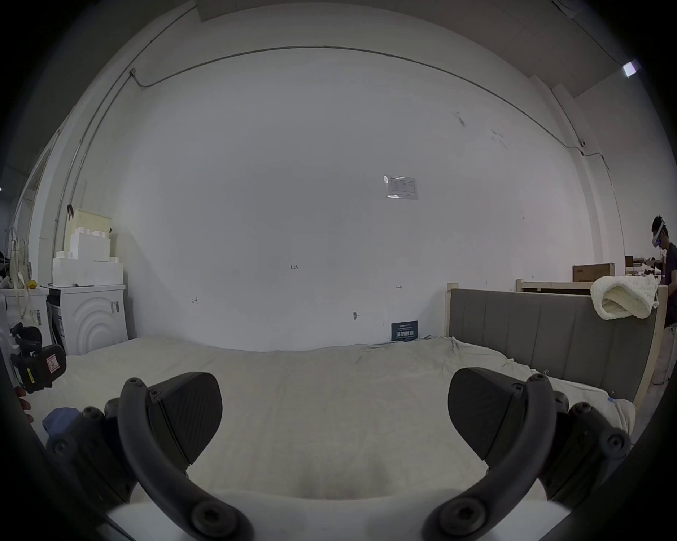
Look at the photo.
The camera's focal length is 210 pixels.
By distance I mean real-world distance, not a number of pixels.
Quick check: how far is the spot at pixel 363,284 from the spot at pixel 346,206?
46.4 cm.
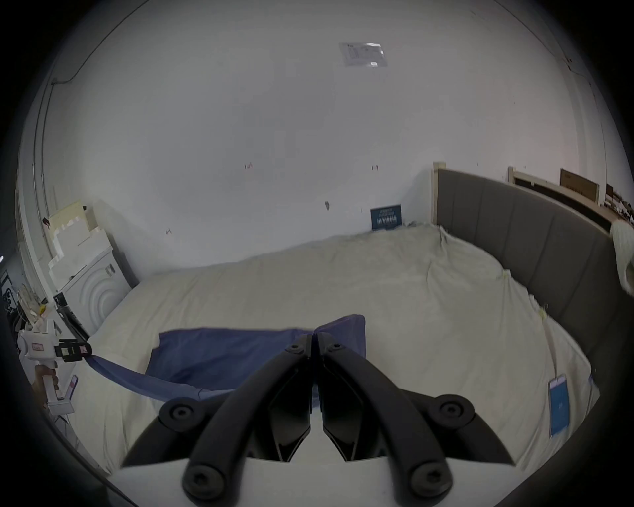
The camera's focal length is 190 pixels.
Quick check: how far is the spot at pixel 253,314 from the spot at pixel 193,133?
91.2 cm.
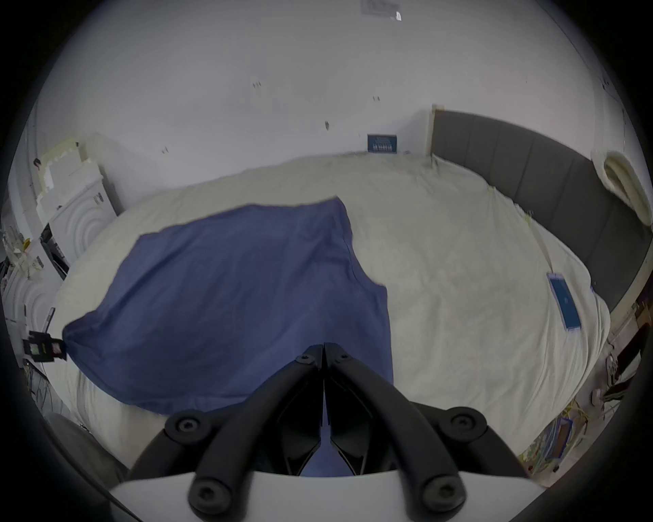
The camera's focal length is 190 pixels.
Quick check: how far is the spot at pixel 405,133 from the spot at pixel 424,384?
117.6 cm.
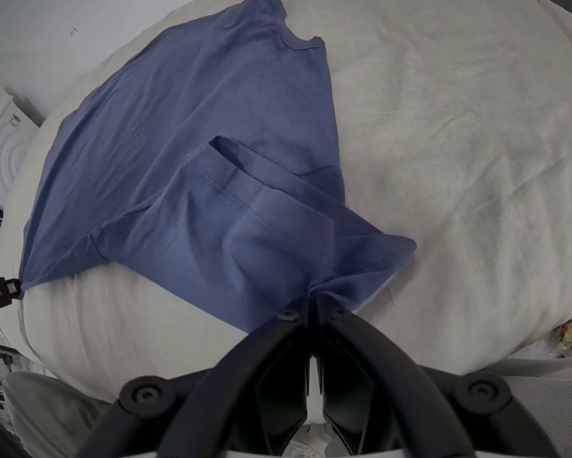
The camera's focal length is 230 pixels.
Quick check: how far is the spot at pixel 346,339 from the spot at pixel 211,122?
21.0 cm.
